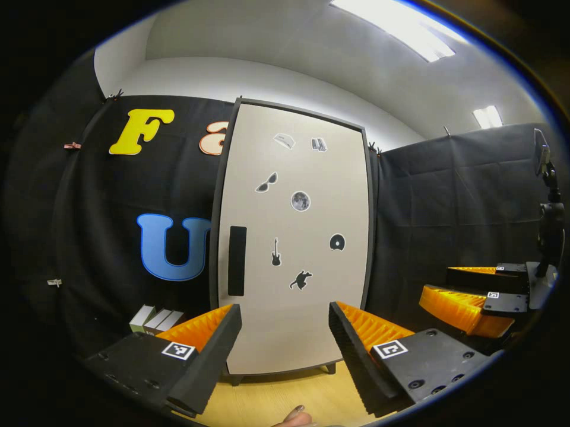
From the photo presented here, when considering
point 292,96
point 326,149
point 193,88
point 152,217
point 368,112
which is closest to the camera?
point 326,149

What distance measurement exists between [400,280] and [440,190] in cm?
65.2

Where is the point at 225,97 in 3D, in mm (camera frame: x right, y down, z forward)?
(-333, -752, 856)

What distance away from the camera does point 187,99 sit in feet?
2.422

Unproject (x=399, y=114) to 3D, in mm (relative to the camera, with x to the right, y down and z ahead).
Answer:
(1101, -1084, 1352)

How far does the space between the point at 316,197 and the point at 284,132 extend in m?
0.195

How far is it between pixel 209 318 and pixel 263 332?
0.336m

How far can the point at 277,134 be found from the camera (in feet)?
1.376

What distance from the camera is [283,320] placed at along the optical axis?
1.209 ft

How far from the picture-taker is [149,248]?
62.5 centimetres

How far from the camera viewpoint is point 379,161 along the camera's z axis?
49.33 inches

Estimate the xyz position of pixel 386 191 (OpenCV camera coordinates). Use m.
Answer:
(0.701, -0.171, 1.168)

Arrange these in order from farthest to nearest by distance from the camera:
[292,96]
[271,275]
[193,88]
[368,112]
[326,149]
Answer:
1. [368,112]
2. [292,96]
3. [193,88]
4. [326,149]
5. [271,275]

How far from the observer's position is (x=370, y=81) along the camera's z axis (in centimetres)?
105.6

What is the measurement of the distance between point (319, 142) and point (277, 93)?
2.883 ft

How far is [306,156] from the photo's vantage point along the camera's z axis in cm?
43.1

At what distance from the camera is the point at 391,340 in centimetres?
6.6

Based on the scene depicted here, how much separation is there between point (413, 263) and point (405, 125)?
1.497 m

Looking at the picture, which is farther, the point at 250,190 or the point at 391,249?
the point at 391,249

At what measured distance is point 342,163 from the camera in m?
0.455

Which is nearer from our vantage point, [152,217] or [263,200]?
[263,200]

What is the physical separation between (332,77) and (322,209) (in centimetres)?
144.9

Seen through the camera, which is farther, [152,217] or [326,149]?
[152,217]
